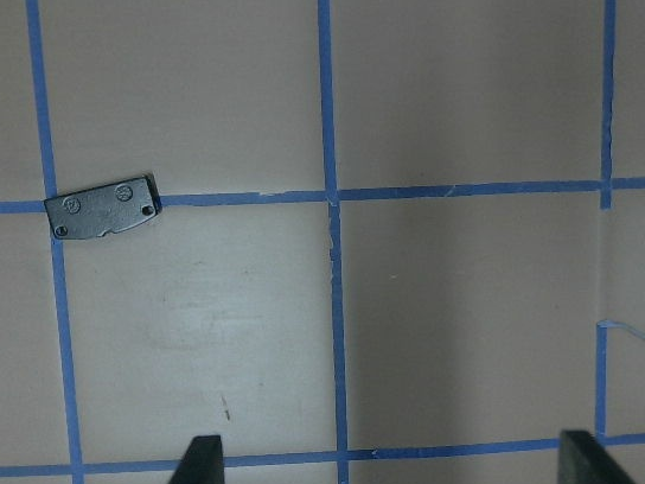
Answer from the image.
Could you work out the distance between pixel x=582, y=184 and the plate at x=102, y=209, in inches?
16.4in

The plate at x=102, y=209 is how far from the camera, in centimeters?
47.2cm

